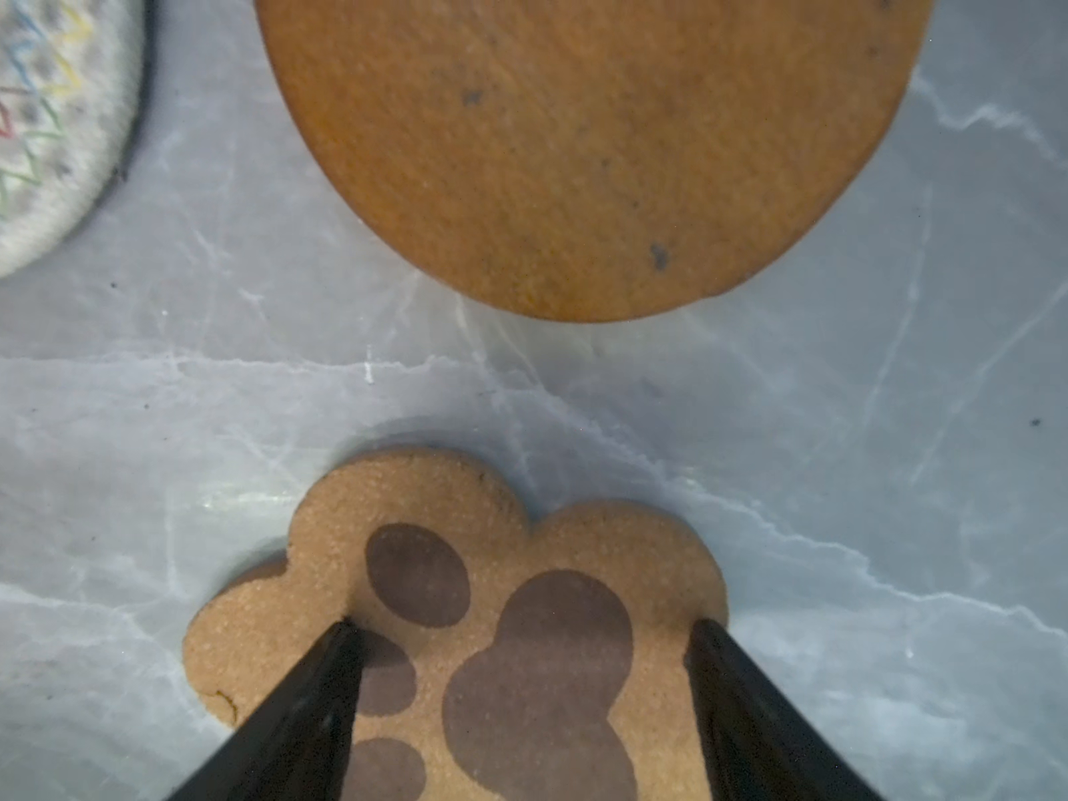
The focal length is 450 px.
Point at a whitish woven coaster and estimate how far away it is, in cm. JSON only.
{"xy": [25, 73], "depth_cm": 8.1}
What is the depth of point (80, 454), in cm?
9.7
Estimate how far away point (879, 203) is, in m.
0.09
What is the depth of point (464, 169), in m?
0.08
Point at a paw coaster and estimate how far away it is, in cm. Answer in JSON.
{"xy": [528, 627], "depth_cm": 9.7}
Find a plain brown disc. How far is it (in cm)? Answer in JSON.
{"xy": [590, 154], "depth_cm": 7.8}
